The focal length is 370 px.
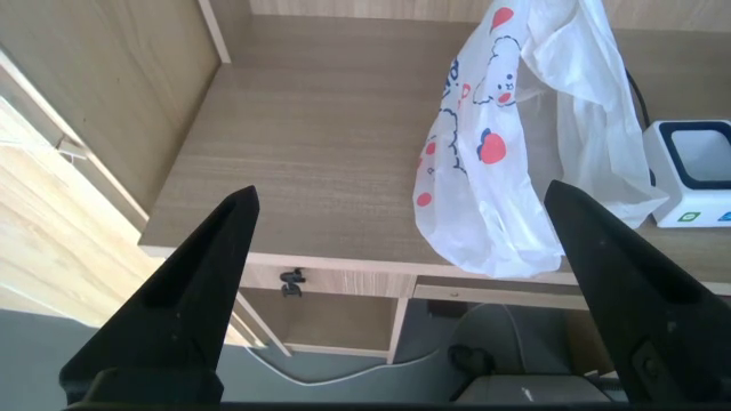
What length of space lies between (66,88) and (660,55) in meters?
0.794

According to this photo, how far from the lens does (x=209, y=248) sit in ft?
0.310

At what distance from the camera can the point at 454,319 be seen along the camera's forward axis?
3.454ft

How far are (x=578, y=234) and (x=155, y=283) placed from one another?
11.0 centimetres

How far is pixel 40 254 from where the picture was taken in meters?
0.583

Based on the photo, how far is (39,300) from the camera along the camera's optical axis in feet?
2.708

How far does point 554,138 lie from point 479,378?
71.0 centimetres

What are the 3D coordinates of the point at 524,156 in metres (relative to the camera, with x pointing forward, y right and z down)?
(0.303, 0.129, -0.046)

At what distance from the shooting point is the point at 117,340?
0.073 m

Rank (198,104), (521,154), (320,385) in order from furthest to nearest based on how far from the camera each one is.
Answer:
(320,385) → (198,104) → (521,154)

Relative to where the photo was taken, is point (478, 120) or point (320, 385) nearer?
point (478, 120)

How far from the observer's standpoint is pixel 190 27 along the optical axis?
508 mm

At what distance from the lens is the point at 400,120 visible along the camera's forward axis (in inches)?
20.30

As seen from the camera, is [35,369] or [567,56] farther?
[35,369]

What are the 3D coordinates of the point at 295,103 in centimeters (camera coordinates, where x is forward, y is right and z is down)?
(53.5, -9.4, -15.6)

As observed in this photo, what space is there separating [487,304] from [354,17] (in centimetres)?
80.7

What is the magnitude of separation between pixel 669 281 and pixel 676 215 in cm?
41.6

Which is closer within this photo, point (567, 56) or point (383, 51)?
point (567, 56)

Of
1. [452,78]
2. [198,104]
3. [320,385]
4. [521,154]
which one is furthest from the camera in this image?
[320,385]

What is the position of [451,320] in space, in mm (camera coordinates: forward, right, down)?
(1051, 245, 289)

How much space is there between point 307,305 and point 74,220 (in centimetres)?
58.0

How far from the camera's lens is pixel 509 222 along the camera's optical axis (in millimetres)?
315

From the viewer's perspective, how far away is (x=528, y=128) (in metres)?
0.495
